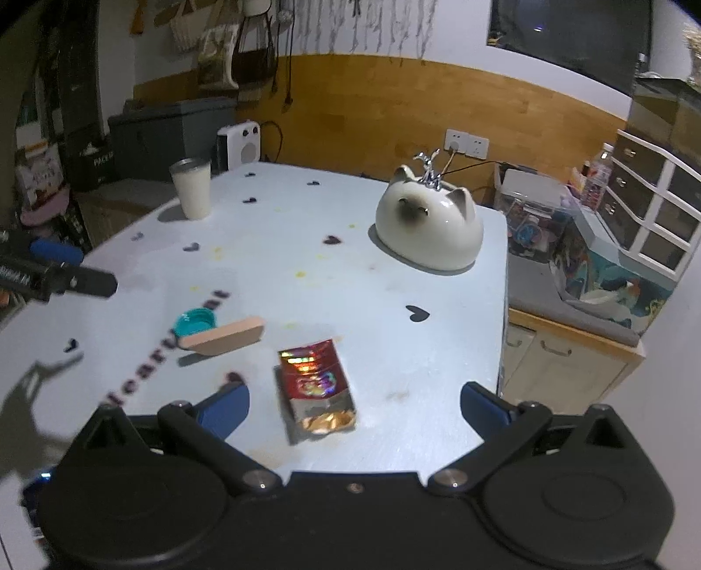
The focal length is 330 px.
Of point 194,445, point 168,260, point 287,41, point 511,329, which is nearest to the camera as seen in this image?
point 194,445

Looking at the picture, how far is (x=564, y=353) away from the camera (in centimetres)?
78.7

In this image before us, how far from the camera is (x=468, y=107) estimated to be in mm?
1002

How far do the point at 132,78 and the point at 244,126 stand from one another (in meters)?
1.216

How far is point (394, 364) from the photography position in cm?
32.8

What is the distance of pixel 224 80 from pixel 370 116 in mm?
710

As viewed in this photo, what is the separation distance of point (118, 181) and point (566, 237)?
6.821ft

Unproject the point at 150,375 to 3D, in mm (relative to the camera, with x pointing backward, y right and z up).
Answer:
(-288, -219, -75)

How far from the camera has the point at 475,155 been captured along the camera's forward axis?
1092mm

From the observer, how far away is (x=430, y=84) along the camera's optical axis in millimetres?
1000

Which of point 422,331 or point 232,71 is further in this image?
point 232,71

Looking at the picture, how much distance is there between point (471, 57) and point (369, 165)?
24.79 inches

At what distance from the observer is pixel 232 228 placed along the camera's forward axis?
1.726 ft

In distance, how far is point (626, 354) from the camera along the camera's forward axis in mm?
687

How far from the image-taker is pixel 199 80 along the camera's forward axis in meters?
1.189

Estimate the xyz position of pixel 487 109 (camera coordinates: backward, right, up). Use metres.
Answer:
(-0.975, 0.476, 0.714)

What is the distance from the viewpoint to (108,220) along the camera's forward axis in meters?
1.326

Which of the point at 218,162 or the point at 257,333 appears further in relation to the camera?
the point at 218,162

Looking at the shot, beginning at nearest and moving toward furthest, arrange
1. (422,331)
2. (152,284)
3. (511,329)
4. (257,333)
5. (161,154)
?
(257,333)
(422,331)
(152,284)
(511,329)
(161,154)

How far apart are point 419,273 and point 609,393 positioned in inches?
33.89

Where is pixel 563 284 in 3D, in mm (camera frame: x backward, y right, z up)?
(-778, 573, 53)

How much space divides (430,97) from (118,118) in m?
1.542

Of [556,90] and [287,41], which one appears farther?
[287,41]
